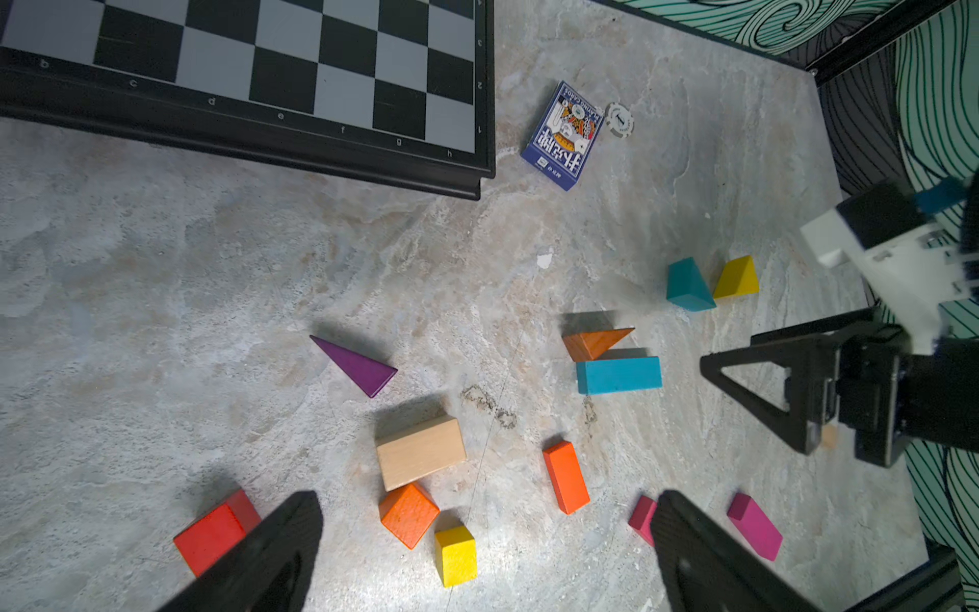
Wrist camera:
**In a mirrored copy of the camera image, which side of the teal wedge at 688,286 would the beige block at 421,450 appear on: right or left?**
Right

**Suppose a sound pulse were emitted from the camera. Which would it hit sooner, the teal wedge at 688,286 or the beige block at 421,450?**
The beige block

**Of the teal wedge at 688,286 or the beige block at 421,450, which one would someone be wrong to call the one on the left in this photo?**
The teal wedge

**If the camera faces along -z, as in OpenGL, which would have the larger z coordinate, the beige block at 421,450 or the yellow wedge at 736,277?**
The beige block

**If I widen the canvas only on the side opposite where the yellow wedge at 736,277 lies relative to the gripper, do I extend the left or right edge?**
Left

